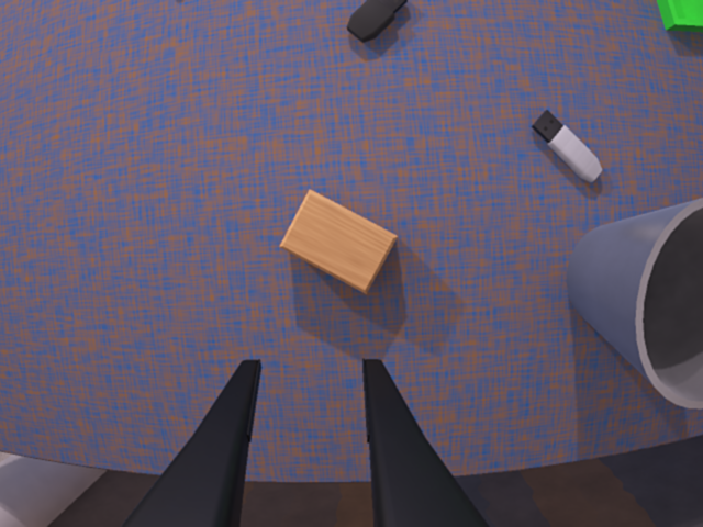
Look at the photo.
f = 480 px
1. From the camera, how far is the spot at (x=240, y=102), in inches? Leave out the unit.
9.2
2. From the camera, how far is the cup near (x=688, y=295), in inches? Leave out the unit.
7.7
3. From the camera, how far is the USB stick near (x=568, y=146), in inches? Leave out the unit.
8.6
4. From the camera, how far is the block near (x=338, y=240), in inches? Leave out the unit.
8.3
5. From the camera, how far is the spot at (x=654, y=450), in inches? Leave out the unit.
18.3
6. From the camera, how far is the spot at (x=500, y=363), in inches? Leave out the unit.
9.4
